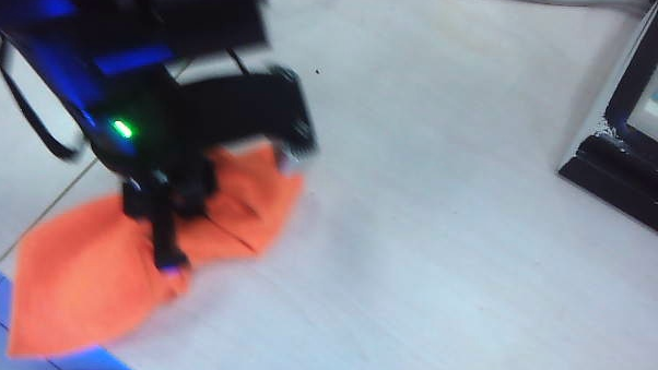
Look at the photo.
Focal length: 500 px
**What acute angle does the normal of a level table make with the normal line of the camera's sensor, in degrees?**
25°

